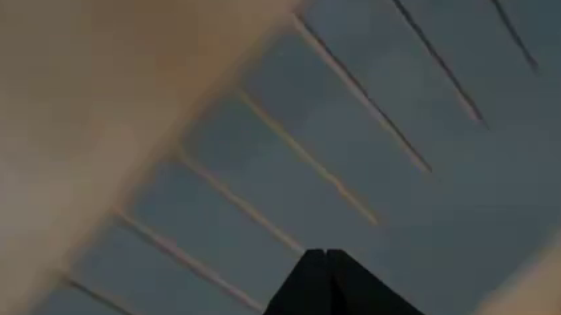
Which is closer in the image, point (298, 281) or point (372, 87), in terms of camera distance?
point (298, 281)

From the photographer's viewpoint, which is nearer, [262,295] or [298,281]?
[298,281]

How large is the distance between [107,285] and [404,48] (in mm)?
154

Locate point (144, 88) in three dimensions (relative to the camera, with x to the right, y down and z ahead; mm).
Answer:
(-48, -24, 154)

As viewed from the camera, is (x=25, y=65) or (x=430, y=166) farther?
(x=430, y=166)

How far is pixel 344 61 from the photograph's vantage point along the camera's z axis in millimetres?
171

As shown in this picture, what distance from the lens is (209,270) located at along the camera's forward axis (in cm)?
18.3

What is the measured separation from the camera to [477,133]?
19.9 cm

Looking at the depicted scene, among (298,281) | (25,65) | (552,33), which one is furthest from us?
(552,33)

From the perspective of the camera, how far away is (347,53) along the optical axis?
6.71 inches

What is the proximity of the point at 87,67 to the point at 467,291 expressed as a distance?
0.701 feet

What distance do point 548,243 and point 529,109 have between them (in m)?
0.085

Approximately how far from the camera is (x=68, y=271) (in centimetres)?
16.6

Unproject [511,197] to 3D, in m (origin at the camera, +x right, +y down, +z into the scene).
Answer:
(0.118, 0.021, 0.217)

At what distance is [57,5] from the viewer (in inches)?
5.51

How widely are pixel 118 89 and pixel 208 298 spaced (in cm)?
9.6

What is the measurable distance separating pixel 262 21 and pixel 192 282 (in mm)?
110

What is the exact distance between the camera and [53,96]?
14.7 cm

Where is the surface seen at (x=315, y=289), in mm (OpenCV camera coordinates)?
(7, 24, 78)

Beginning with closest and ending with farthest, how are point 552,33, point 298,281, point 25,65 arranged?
point 298,281, point 25,65, point 552,33

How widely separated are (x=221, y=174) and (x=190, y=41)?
51mm

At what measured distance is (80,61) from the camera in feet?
0.479

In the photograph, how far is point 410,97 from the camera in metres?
0.184
